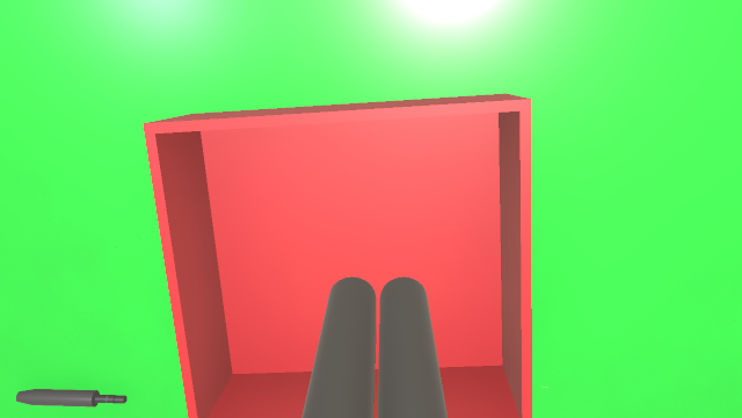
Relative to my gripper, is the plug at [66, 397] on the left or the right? The answer is left.
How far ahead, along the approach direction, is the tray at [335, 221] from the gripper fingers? 95 mm forward.
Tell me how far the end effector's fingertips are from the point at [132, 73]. Looks like 153 mm.
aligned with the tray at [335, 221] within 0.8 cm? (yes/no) No
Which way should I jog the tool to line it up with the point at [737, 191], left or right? Right.
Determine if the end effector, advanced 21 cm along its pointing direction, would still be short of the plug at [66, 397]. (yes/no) No
